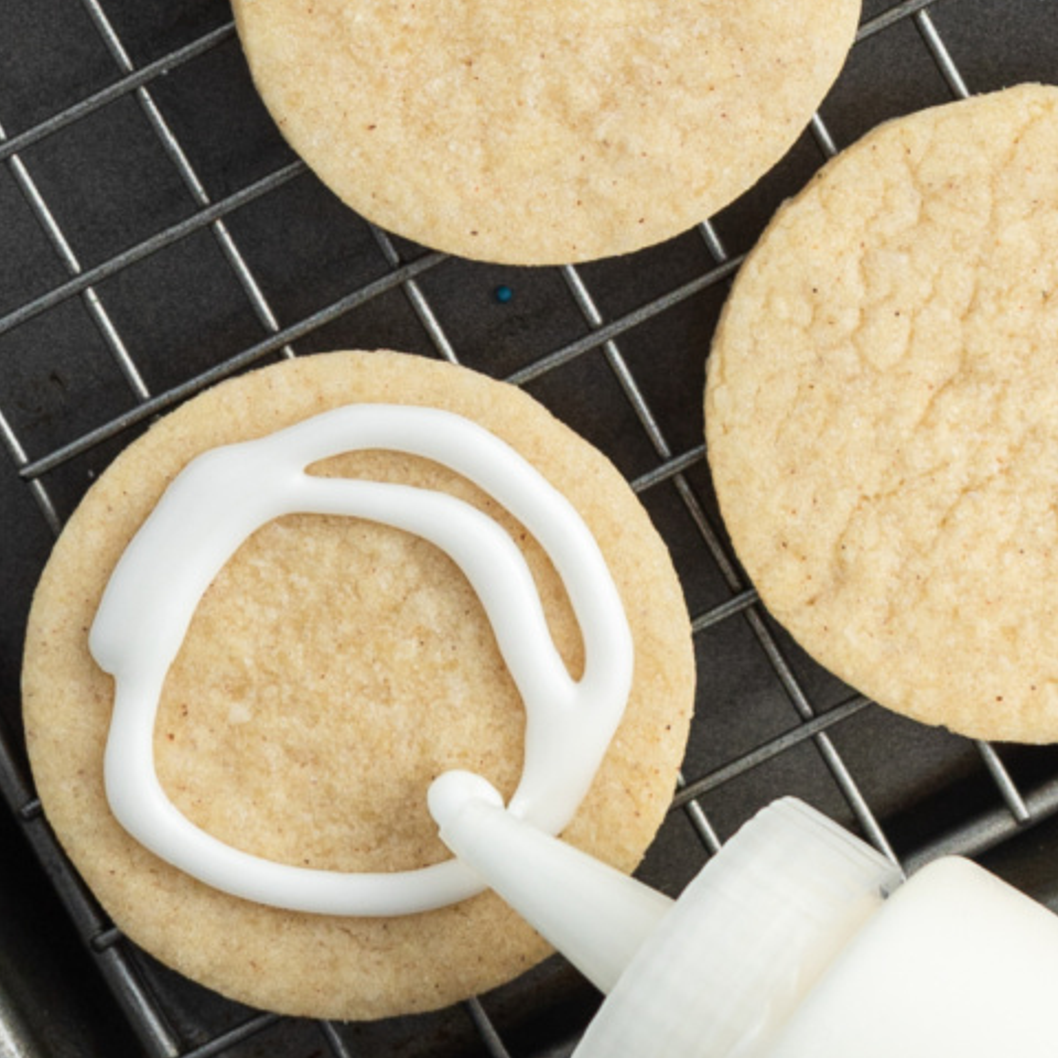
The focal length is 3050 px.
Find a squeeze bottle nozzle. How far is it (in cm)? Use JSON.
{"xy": [549, 878], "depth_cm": 27.5}
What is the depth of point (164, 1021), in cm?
30.6
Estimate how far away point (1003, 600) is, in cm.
29.8
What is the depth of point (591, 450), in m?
0.298
